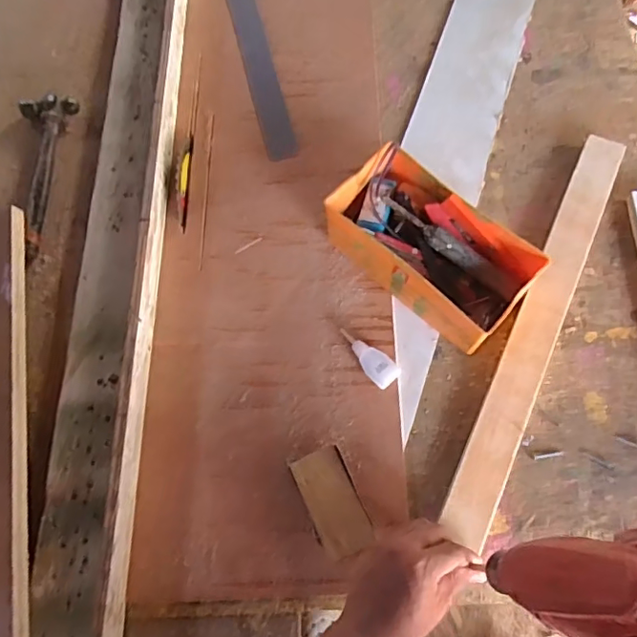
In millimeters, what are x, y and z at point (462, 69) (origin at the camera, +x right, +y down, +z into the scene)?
(212, -362, 808)

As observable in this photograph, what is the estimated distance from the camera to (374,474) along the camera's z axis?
58.8 cm

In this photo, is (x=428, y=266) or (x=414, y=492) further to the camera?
(x=428, y=266)

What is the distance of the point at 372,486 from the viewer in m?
0.58

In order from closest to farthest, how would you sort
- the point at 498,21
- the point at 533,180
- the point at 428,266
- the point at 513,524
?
the point at 513,524, the point at 428,266, the point at 533,180, the point at 498,21

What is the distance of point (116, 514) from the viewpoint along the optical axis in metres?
0.56

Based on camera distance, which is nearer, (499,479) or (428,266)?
(499,479)

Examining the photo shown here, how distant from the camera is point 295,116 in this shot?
0.79 meters

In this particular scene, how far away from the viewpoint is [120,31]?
2.818 feet

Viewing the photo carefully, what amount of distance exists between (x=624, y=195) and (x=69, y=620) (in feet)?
2.64

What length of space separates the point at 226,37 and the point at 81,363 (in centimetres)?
53.5

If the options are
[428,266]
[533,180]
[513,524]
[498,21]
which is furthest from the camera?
[498,21]

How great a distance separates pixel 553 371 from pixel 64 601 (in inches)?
22.54

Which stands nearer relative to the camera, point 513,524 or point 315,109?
point 513,524

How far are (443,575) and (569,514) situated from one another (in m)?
0.17

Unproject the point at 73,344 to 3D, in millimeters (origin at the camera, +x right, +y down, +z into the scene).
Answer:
(-278, 31, 657)

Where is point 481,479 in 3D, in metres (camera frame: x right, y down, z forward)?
(0.175, 0.173, 0.571)

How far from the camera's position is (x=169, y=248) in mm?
731

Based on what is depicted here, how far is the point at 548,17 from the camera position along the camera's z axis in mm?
844

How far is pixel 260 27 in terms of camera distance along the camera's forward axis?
0.86m

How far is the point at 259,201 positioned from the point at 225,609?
483 millimetres

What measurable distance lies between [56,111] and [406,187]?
0.50 metres

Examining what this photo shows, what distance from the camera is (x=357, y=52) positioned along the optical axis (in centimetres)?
83.5
